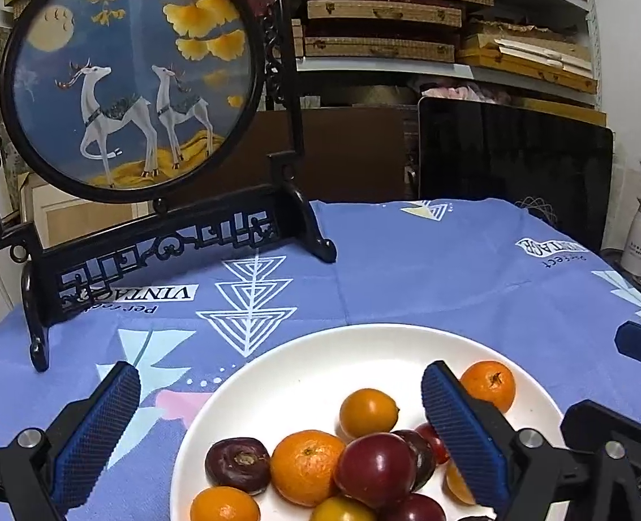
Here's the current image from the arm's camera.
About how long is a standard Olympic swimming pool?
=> 50 meters
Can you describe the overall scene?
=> A plate of assorted round fruit sits on a blue patterned cloth, with dark gripper fingers reaching in from both sides. A round ornamental screen on a black stand is at the left, and shelves holding boxes are in the background.
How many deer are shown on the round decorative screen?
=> Two deer
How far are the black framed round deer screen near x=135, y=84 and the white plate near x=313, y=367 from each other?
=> 33.3 cm
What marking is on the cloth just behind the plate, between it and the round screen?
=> A white striped arrow-like design
